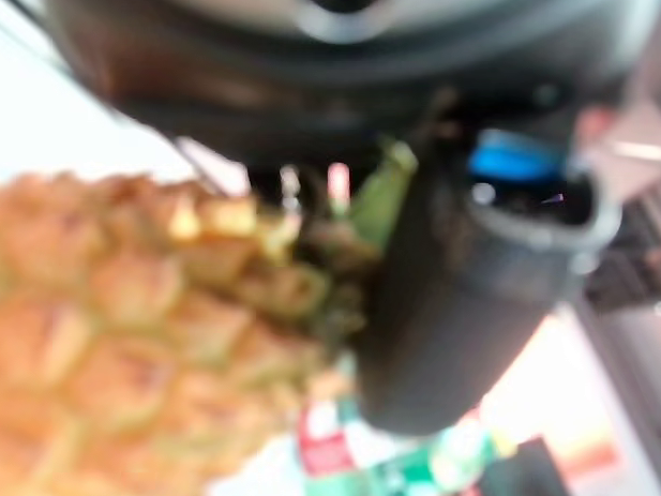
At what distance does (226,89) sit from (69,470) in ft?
0.268

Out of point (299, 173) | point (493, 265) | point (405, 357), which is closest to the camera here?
point (493, 265)

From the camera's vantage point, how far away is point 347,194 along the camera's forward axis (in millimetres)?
116

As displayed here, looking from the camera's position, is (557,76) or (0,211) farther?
(0,211)

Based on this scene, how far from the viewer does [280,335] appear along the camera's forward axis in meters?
0.082

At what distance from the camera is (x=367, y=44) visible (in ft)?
0.150

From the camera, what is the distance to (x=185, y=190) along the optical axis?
0.083 m

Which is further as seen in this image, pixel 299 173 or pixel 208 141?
pixel 299 173

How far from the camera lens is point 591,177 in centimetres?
5.5

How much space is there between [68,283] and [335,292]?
5.8cm

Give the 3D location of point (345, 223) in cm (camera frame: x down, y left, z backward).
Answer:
(-0.8, -0.5, -10.1)

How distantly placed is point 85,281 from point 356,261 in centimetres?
6.0

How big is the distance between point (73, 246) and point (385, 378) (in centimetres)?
7.3

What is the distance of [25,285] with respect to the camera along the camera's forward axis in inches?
2.70

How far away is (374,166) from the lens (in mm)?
84

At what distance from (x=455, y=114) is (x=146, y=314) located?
0.072 meters

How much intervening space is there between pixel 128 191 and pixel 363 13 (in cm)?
6.8

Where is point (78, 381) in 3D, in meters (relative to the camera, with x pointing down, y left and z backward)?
(0.028, 0.052, -0.068)

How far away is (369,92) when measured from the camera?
0.049 meters

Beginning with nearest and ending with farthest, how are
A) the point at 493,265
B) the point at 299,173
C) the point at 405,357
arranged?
the point at 493,265
the point at 405,357
the point at 299,173

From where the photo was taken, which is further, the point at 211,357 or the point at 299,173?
the point at 299,173

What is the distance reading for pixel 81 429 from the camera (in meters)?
0.067

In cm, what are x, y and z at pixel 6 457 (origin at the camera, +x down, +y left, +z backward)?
(4.1, 6.3, -6.2)
